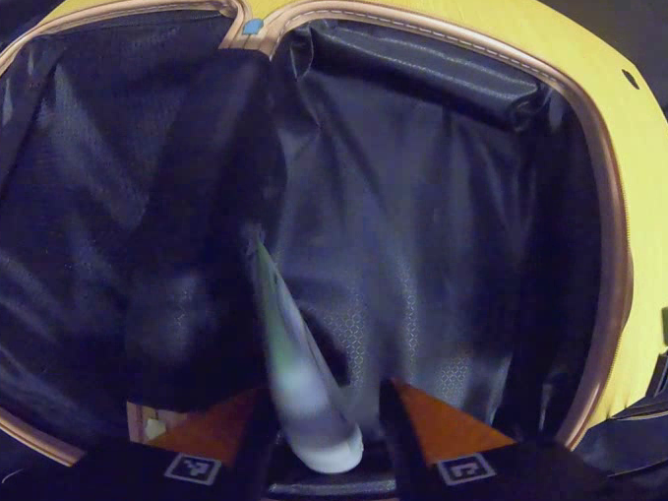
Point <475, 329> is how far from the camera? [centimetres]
18.2 centimetres
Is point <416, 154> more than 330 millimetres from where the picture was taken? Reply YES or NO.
NO
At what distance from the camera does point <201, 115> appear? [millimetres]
112 millimetres
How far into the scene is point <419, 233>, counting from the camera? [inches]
7.3 inches
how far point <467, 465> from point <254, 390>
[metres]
0.097 metres
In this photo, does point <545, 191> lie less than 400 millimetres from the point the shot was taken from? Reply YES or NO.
YES
